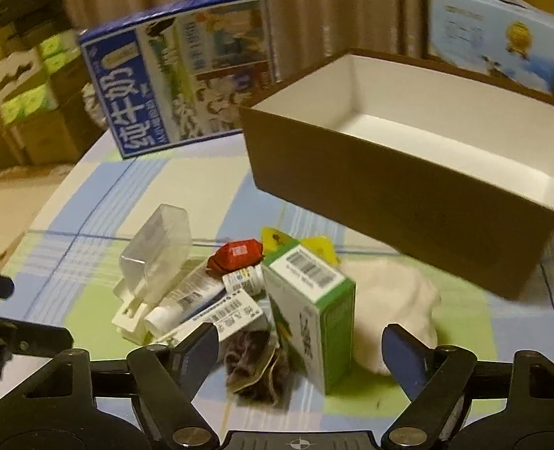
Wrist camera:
Q1. Estimate depth: the spot at pixel (105, 153).
A1. 62.7 cm

Q2. Tell me the distance from the viewpoint to the spot at pixel (367, 172).
A2. 33.2 cm

Q3. Estimate the distance from the camera to the spot at pixel (517, 318).
A3. 28.5 cm

Q4. Roughly how far is the spot at pixel (531, 237) from the spot at pixel (54, 77) in the actual scene?
A4. 137.8 cm

Q5. Need the closer of the spot at pixel (531, 237) and the spot at pixel (71, 364) to the camera.
A5. The spot at pixel (71, 364)

Q6. From this vantage point, how far off is the spot at pixel (125, 233)?
A6. 45.8 cm

Q7. What's the as-the-crow-flies distance from the spot at pixel (105, 153) to the spot at pixel (71, 364)?
A7. 63.6 cm

Q8. Does the spot at pixel (54, 77) lie beyond 200 cm of the camera? Write 1 for yes and 0 for no.
A8. 0

